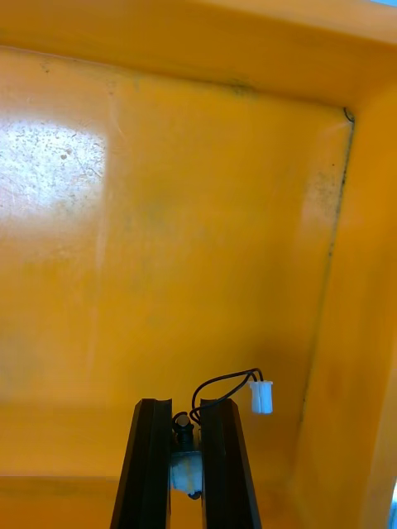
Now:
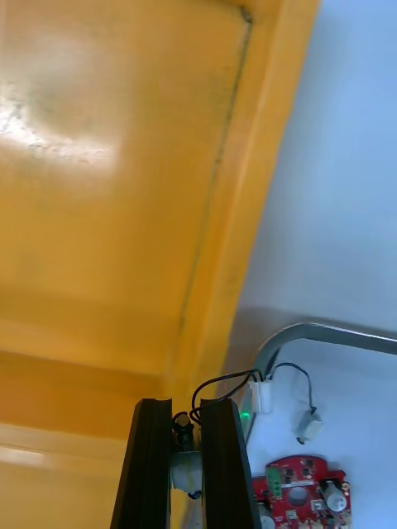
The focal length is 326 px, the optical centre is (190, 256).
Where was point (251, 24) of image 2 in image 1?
[353, 123]
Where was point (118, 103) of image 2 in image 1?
[230, 207]
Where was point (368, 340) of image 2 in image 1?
out of view
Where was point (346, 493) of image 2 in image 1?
out of view
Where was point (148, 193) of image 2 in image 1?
[262, 293]
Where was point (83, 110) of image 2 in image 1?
[194, 216]
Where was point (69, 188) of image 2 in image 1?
[182, 295]
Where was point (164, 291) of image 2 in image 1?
[281, 390]
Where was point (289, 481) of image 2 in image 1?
out of view
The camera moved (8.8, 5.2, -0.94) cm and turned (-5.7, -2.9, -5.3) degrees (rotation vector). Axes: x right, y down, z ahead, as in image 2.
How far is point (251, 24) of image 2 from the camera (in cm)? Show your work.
Same point in image 1: (353, 123)
Lens distortion: too large to triangulate
Estimated depth ≈ 20.7 cm
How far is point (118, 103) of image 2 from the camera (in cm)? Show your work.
Same point in image 1: (230, 207)
Lens distortion: small
With the camera's turn undone = (230, 207) rotated by (5.7, 2.9, 5.3) degrees = (254, 178)
Shift in x = 254 - 118 = 136 px
Pixels from centre = 254 - 190 = 64 px
Depth = (focal length × move right - pixels from centre × move ahead) / shift = (326 × 8.8 - 64 × (-0.94)) / 136 = (2868.8 - (-60.16)) / 136 = 2928.96 / 136 = 21.5 cm
